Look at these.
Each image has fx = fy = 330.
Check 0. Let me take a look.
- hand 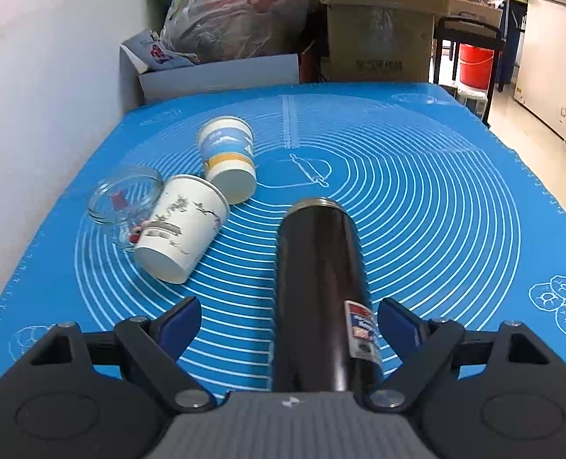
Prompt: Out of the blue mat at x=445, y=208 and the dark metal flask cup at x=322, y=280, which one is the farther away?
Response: The blue mat

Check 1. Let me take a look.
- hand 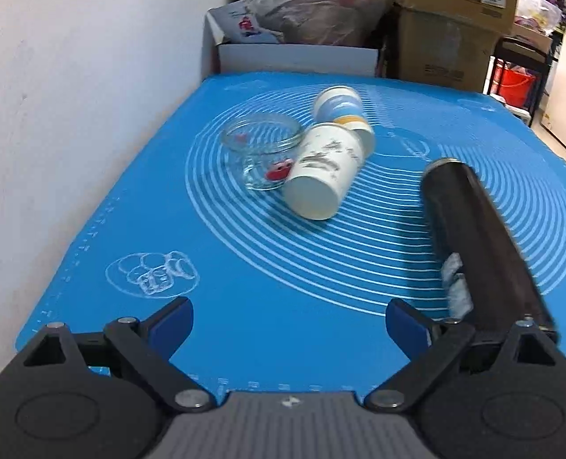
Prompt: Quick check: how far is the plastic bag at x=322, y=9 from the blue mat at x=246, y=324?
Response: About 722 mm

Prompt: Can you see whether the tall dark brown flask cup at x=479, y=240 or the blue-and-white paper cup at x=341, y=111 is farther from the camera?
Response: The blue-and-white paper cup

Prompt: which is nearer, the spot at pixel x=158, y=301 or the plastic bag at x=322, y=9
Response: The spot at pixel x=158, y=301

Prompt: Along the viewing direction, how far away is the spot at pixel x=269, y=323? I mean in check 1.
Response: About 229 mm

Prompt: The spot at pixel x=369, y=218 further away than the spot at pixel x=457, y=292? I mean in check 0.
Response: Yes

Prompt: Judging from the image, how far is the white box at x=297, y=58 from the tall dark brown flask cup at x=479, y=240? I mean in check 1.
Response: About 621 mm

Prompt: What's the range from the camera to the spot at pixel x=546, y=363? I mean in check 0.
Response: About 63 mm

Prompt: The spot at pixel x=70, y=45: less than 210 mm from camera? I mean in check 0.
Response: No

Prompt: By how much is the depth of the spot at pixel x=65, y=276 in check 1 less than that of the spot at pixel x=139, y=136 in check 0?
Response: 288 mm

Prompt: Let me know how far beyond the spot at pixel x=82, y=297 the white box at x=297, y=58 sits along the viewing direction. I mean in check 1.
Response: About 435 mm

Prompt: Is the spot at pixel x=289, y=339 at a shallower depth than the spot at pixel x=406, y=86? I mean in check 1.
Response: Yes

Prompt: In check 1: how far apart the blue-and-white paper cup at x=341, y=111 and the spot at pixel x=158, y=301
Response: About 289 mm

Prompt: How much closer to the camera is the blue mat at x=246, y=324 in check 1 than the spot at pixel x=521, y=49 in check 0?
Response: 1438 mm

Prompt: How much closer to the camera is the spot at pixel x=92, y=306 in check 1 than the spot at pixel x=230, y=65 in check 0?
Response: 395 mm

